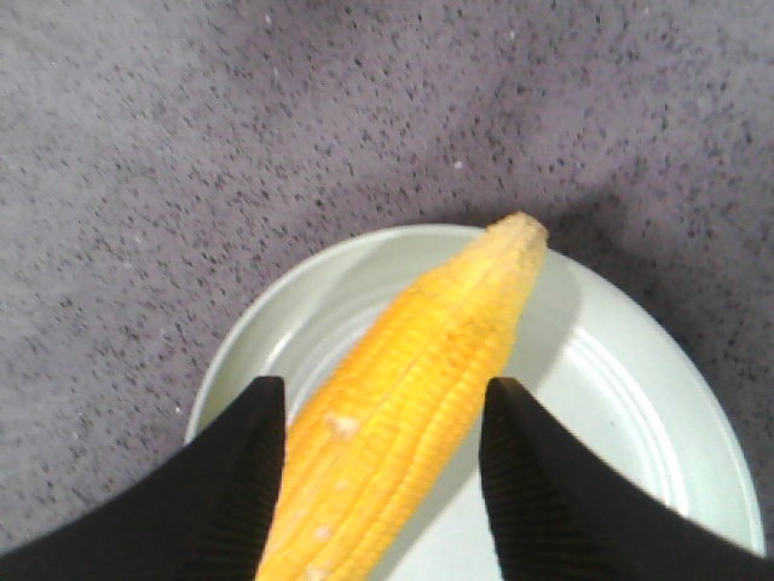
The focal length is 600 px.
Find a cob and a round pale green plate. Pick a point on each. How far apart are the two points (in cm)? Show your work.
Cob: at (375, 436), depth ≈ 17.6 cm
Round pale green plate: at (600, 363), depth ≈ 19.8 cm
Difference in the image plane ≈ 7.5 cm
Depth difference = 19.8 - 17.6 = 2.2 cm
Total distance = √(difference in the image plane² + depth difference²) = √(7.5² + 2.2²) = 7.8 cm
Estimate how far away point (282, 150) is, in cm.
25.8
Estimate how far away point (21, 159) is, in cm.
30.4
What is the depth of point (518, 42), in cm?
23.0
